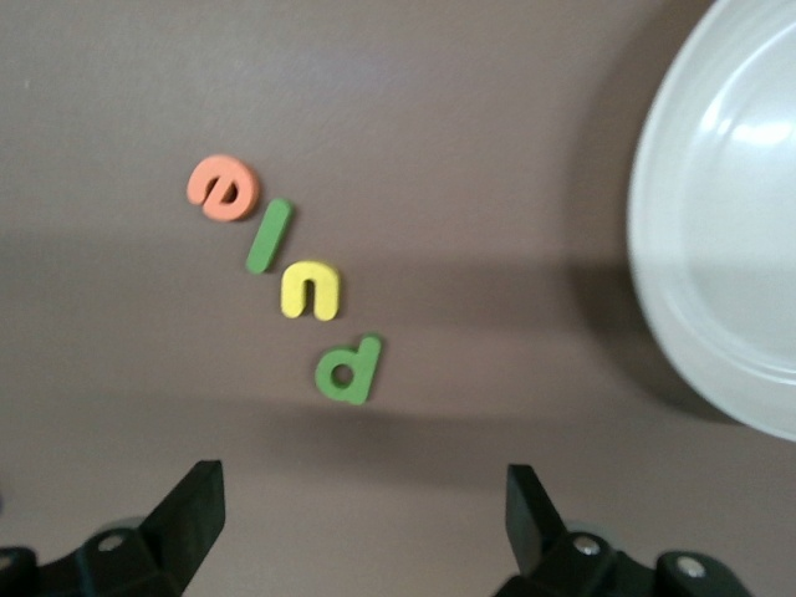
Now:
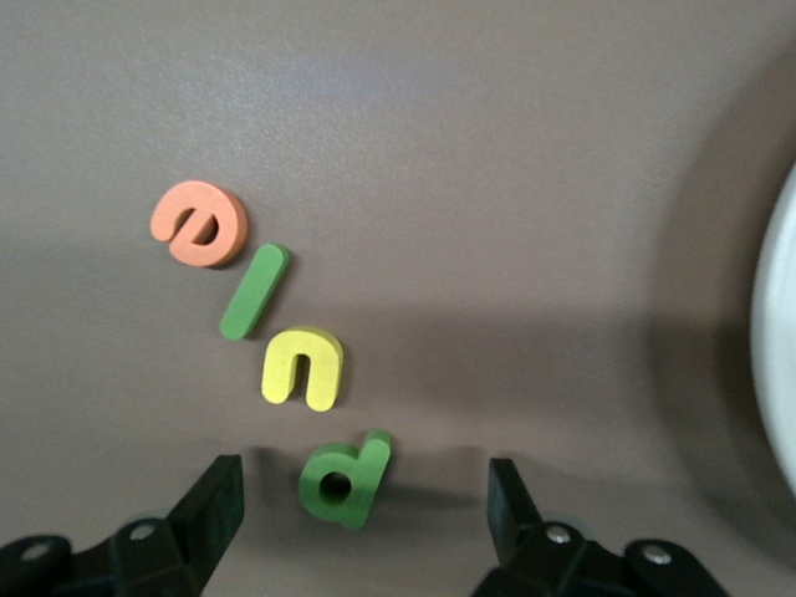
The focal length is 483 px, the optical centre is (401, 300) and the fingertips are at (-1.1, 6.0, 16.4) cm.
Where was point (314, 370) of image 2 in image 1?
[318, 290]
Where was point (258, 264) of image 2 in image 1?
[269, 215]
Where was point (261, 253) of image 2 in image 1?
[271, 206]
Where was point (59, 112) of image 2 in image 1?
[106, 111]
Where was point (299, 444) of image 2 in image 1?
[312, 346]
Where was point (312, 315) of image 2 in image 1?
[314, 250]
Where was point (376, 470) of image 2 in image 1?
[371, 360]
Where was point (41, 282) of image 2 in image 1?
[107, 243]
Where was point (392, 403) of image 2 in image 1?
[379, 311]
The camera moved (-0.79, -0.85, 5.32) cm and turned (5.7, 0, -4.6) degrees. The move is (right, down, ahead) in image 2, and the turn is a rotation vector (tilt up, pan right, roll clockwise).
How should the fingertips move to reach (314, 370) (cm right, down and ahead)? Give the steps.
Match in image 1: (318, 290)
Lens distortion: small
Without the rotation = (318, 290) rotated by (-5.7, 0, 4.6) degrees = (317, 331)
Disparity in y = 331 − 370 = -39 px
Pixels from centre = 331 − 300 = 31 px
Depth = (focal length × move down − pixels from centre × move ahead) / disparity = (483 × (-0.85) − 31 × 5.32) / (-39) = (-410.55 − 164.92) / (-39) = -575.47 / (-39) = 14.8 cm
Right of the camera = (x − centre x) × depth / focal length = (314 − 401) × 14.8 / 483 = -2.7 cm
Down from the camera = (y − centre y) × depth / focal length = (370 − 300) × 14.8 / 483 = 2.1 cm
From the fingertips = (right, down, depth) − fingertips = (-2.7, 2.1, 14.8) − (-1.1, 6.0, 16.4) = (-1.6, -3.9, -1.6) cm
Would the fingertips close on that exact spot? no
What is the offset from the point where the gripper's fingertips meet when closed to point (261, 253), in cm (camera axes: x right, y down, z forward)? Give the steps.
Match in image 1: (271, 206)
Lens distortion: small
Without the rotation = (271, 206) rotated by (-5.7, 0, 4.6) degrees = (279, 245)
Disparity in x = 279 − 261 = 18 px
Pixels from centre = 279 − 401 = -122 px
Depth = (focal length × move right − pixels from centre × move ahead) / disparity = (483 × (-0.79) − (-122) × 5.32) / 18 = (-381.57 − (-649.04)) / 18 = 267.47 / 18 = 14.9 cm
Right of the camera = (x − centre x) × depth / focal length = (261 − 401) × 14.9 / 483 = -4.3 cm
Down from the camera = (y − centre y) × depth / focal length = (253 − 300) × 14.9 / 483 = -1.4 cm
From the fingertips = (right, down, depth) − fingertips = (-4.3, -1.4, 14.9) − (-1.1, 6.0, 16.4) = (-3.2, -7.4, -1.5) cm
Would the fingertips close on that exact spot? no
